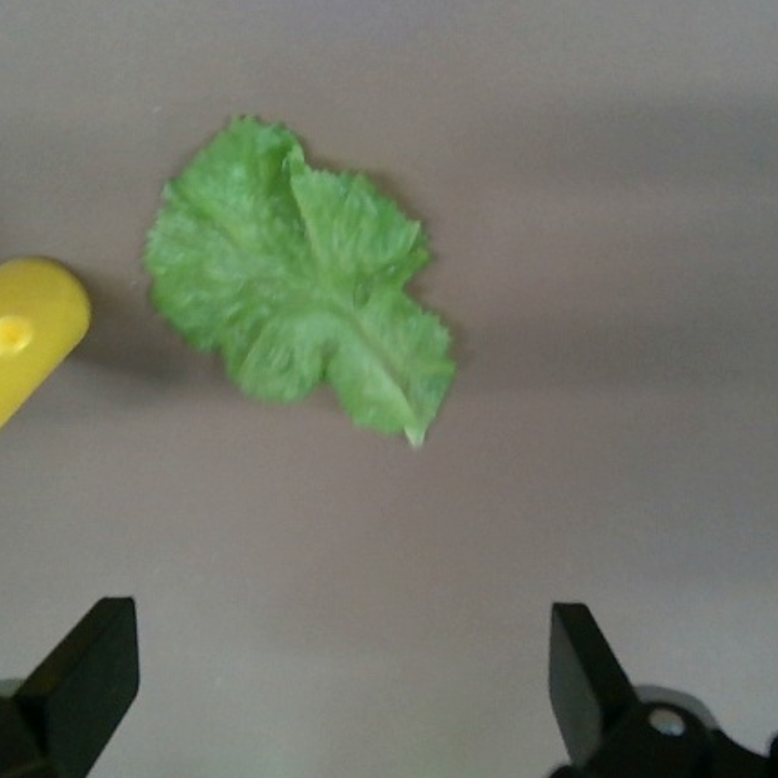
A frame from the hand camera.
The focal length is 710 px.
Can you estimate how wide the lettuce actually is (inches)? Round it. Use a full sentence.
The span of the lettuce from edge to edge is 6 inches.
